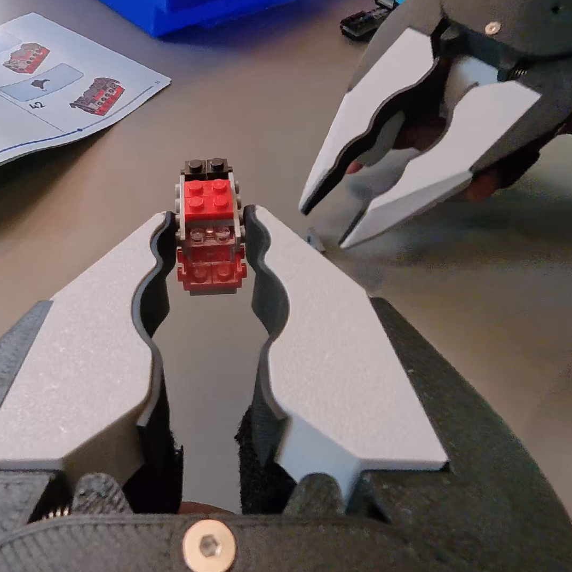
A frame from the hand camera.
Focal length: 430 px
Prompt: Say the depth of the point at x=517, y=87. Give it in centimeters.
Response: 20.3 cm

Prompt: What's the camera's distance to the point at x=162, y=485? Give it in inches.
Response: 6.0 in

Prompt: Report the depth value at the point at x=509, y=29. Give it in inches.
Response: 8.0 in

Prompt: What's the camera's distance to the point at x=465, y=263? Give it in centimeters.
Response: 26.4 cm

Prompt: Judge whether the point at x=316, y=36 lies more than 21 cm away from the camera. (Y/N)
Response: Y

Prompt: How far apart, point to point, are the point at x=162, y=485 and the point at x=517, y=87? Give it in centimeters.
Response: 21.9 cm

